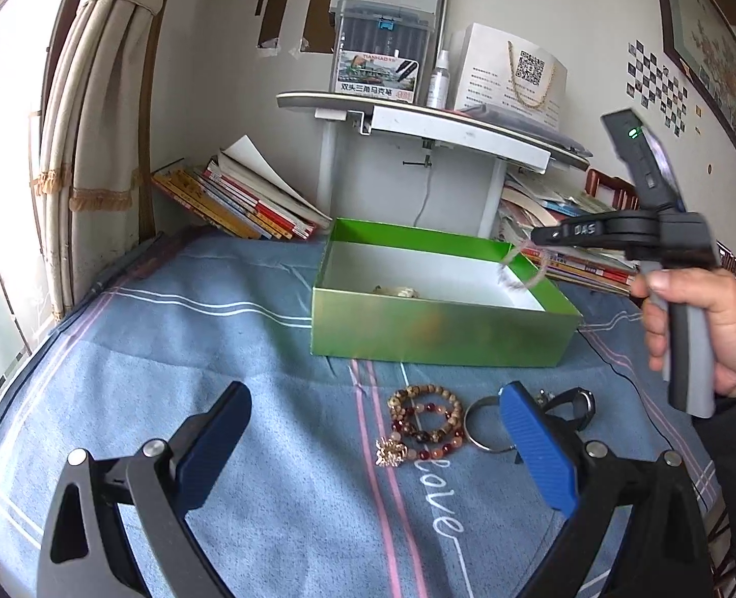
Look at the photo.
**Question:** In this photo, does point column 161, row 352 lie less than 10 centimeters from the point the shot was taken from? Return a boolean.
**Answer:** False

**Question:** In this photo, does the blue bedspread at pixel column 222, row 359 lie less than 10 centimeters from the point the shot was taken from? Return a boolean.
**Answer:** False

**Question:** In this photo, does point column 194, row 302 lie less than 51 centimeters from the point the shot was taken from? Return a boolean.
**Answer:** True

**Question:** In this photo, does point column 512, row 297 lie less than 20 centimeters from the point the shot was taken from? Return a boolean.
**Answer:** False

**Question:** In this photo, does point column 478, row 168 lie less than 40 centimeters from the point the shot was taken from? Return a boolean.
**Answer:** False

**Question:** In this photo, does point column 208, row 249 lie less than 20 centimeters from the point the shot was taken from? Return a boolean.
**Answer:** False

